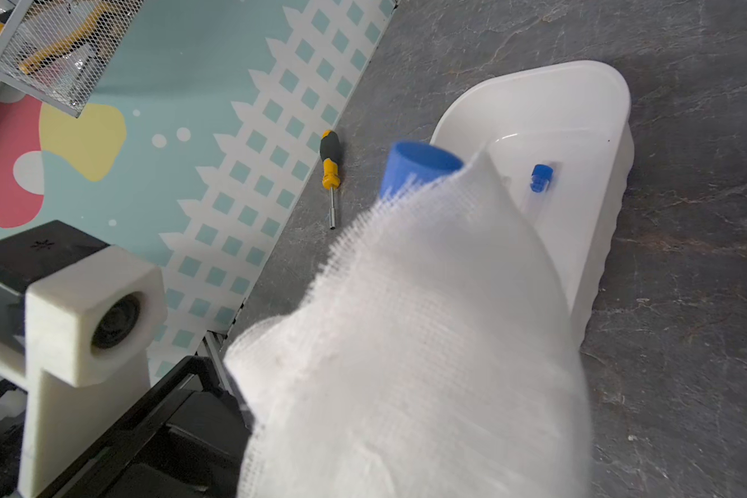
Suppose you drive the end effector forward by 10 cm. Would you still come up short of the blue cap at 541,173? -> yes
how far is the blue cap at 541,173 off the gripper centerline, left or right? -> right: 14.4 cm
